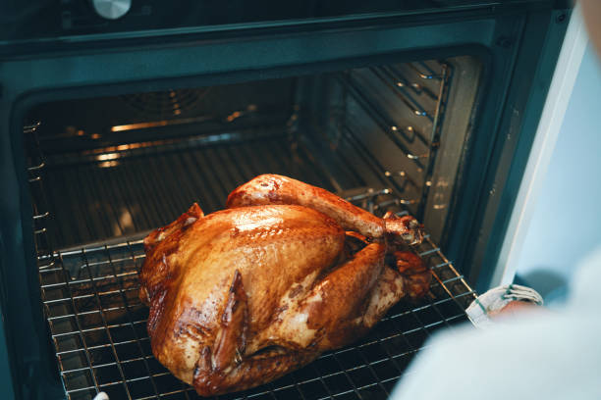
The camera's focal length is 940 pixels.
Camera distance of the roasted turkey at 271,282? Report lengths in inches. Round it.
39 in.
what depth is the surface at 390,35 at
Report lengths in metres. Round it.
0.97 m.
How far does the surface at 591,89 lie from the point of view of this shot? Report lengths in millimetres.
1027 mm.
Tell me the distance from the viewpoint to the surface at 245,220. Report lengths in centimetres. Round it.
102 cm.
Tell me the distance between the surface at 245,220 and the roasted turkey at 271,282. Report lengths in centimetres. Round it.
8 cm.
